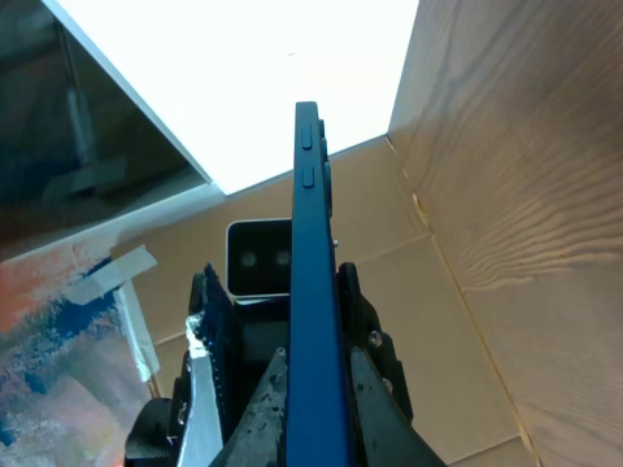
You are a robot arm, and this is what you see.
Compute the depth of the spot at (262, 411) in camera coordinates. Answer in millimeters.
about 70 mm
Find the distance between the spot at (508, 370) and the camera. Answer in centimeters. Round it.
about 69 cm
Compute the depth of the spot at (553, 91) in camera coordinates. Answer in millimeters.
about 340 mm
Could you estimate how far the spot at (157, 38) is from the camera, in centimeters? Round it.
about 42 cm
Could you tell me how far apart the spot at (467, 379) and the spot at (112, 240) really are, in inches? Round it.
about 27 in
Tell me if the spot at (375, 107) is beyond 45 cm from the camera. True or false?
true
